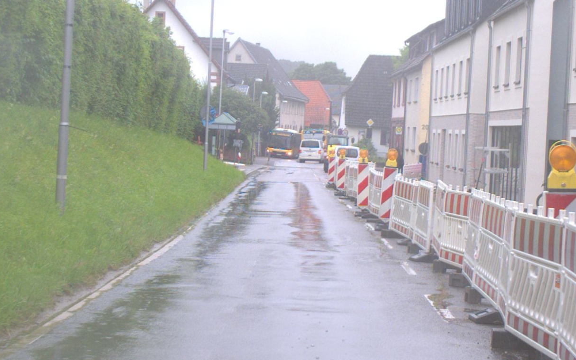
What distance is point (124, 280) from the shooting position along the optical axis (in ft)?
64.5

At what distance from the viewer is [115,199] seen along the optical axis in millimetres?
26652

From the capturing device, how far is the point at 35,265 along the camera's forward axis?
16237 mm

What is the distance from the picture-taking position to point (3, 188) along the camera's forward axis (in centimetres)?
1861

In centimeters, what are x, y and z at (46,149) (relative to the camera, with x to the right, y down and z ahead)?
(-392, -49, 2628)

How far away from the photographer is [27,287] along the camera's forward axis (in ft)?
47.8

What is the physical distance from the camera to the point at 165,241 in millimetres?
24732

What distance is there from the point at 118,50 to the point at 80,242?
29900 mm

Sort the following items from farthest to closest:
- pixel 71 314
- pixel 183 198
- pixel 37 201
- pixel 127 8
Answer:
pixel 127 8 > pixel 183 198 > pixel 37 201 > pixel 71 314

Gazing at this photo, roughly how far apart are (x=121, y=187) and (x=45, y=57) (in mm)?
9766

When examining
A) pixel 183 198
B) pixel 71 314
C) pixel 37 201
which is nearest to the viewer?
pixel 71 314

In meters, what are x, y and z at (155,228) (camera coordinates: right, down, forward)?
(-2.02, 0.74, 24.64)

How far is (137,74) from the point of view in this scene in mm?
54447

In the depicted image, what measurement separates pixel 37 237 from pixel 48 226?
1.16 metres

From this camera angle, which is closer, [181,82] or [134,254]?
[134,254]

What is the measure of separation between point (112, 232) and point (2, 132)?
2.63 meters

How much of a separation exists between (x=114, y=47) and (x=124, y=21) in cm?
92

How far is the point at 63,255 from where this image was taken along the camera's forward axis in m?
17.3

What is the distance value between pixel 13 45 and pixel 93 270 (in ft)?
55.6

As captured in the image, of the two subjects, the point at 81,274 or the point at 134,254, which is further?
the point at 134,254

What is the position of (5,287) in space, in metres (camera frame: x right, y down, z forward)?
(-2.42, 0.91, 13.84)

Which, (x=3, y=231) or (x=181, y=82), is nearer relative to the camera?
(x=3, y=231)

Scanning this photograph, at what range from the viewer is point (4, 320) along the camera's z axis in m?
12.6
